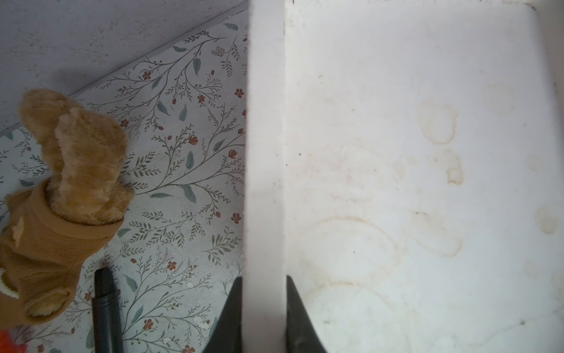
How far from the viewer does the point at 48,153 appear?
0.868 ft

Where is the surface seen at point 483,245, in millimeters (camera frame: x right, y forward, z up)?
(114, 106, -36)

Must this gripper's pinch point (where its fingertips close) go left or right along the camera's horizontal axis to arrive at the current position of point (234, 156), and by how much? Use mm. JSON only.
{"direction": "left", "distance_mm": 65}

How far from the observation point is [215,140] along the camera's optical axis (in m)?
0.345

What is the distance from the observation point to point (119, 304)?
312 mm

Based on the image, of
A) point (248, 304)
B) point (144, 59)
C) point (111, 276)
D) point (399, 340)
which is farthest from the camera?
point (144, 59)

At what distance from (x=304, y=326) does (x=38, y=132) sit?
0.390 meters

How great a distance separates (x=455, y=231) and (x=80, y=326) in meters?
0.495

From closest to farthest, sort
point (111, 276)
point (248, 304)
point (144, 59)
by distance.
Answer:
point (248, 304), point (111, 276), point (144, 59)

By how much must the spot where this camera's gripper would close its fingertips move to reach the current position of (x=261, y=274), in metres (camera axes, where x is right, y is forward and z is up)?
(-0.004, -0.024, 0.017)

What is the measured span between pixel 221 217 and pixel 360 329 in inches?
10.26

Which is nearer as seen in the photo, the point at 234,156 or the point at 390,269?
the point at 390,269

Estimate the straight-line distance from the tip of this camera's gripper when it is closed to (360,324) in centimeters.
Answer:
5.3

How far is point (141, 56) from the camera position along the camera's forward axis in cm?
37.4

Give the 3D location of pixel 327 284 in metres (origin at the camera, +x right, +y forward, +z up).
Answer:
(0.030, 0.107, -0.056)

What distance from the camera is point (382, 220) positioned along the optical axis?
108 millimetres

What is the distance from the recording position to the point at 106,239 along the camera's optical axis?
0.280 meters

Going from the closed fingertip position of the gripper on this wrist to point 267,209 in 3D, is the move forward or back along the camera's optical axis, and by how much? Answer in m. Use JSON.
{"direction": "back", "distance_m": 0.021}

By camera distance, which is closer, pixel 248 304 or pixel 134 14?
pixel 248 304

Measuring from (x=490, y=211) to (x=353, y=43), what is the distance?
0.116 meters

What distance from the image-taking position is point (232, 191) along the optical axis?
334mm

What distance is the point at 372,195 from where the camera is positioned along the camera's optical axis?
11.0 cm

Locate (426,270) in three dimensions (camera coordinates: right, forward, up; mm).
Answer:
(82, 105, -48)

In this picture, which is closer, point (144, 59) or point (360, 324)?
point (360, 324)

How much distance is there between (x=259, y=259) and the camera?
0.235 feet

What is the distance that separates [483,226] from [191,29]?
48.1cm
